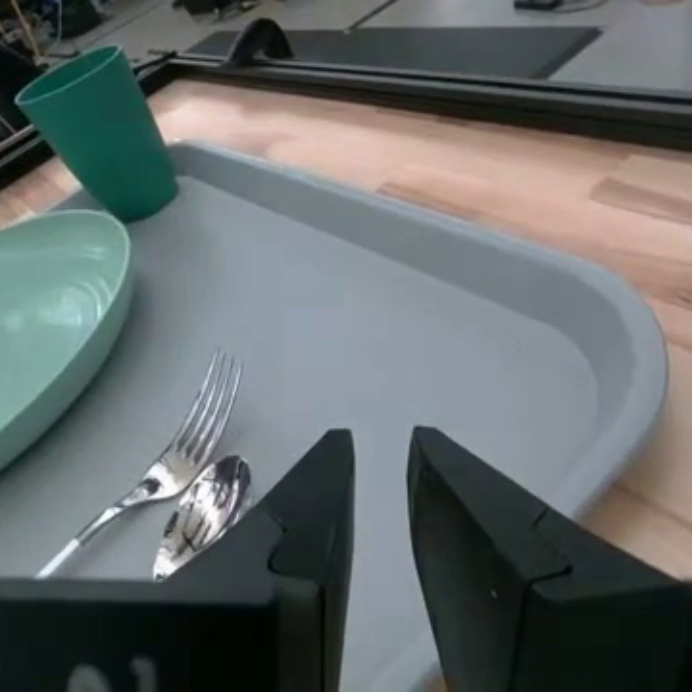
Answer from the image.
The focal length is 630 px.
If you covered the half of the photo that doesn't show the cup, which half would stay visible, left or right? Left
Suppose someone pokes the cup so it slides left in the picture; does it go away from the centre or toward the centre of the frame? Away from the centre
